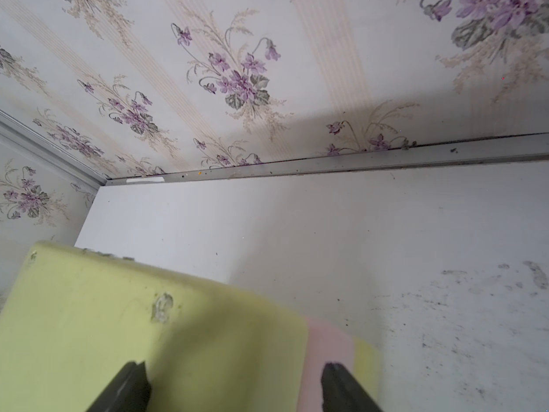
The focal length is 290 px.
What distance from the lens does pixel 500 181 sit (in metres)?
0.294

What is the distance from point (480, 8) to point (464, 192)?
0.138 meters

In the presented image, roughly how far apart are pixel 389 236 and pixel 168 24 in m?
0.299

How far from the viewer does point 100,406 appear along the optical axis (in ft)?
0.224

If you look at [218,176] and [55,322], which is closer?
[55,322]

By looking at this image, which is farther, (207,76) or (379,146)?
(379,146)

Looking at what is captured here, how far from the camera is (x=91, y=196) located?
27.23 inches

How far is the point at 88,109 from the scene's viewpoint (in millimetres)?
444

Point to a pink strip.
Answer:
[328, 349]

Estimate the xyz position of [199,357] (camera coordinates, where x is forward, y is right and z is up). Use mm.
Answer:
(99, -27, -49)

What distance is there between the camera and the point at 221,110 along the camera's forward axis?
1.250 ft

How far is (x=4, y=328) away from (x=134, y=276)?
0.130 m

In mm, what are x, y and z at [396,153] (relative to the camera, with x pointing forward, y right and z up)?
(362, 134, 55)

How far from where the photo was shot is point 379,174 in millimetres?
347

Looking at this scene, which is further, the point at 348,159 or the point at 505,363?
the point at 348,159

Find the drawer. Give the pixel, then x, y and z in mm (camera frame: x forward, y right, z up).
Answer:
[78,336], at (128, -94, -59)

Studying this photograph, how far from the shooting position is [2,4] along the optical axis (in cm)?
30.3

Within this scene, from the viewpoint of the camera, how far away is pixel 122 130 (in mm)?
475
